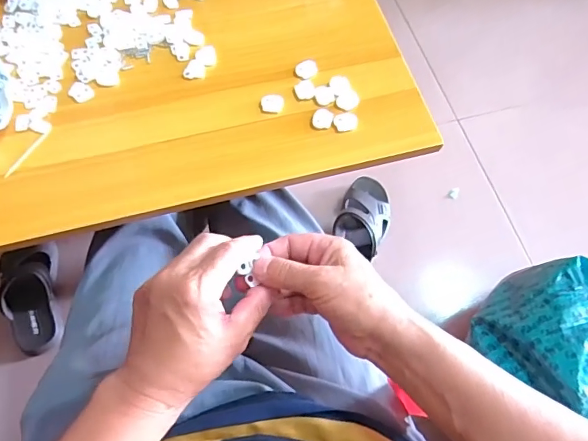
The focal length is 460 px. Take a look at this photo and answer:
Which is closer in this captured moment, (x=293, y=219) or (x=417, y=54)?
(x=293, y=219)

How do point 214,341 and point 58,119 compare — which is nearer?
point 214,341

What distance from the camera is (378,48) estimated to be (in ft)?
1.68

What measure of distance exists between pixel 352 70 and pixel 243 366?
12.93 inches

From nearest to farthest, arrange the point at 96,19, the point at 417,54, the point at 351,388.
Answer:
the point at 351,388 → the point at 96,19 → the point at 417,54

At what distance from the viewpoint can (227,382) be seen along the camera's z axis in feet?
1.37

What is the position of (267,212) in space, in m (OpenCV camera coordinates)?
(-0.032, -0.010, 0.553)

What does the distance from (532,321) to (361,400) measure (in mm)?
342

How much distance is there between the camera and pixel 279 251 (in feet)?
1.28

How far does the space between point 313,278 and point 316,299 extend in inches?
0.61

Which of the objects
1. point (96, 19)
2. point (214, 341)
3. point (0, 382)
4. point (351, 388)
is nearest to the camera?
point (214, 341)

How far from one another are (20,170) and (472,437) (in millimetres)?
466

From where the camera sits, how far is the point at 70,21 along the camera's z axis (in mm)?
530

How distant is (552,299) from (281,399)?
451 millimetres

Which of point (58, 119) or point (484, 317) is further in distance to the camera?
point (484, 317)

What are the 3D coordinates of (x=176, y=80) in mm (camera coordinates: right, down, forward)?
(-128, -152, 497)

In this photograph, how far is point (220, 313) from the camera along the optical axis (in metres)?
0.34

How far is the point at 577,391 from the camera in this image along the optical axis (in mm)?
566

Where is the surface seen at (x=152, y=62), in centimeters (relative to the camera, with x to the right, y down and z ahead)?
(-15.7, -17.4, 50.6)

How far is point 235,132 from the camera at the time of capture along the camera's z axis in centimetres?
48.3

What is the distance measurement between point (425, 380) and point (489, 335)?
0.38m

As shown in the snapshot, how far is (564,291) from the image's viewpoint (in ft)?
2.16

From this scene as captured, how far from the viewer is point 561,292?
659 mm
